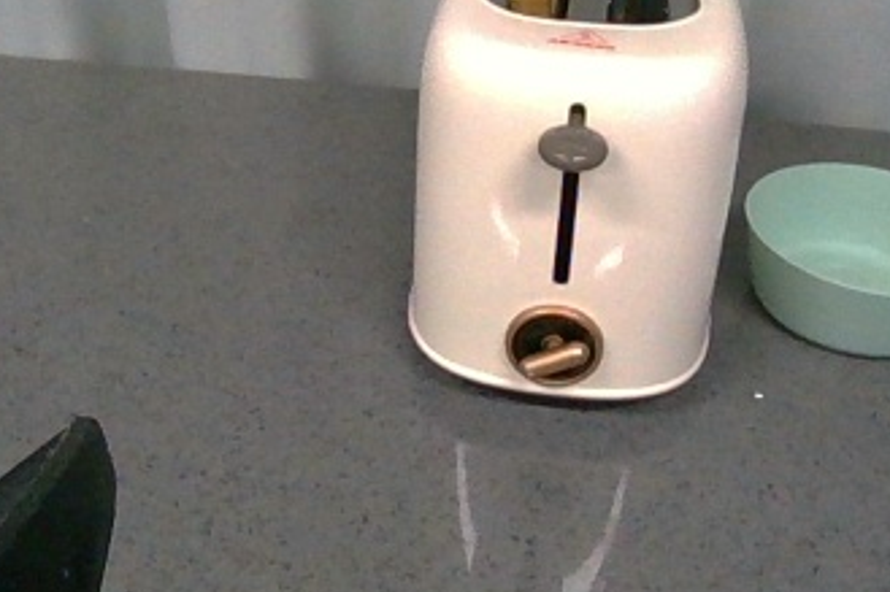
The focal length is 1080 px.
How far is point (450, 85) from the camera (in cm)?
39.3
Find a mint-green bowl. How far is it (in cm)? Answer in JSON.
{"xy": [875, 260], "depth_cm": 56.5}
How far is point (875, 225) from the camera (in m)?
0.568
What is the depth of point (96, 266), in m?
0.555
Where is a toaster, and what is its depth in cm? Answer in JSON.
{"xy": [580, 133], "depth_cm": 37.1}
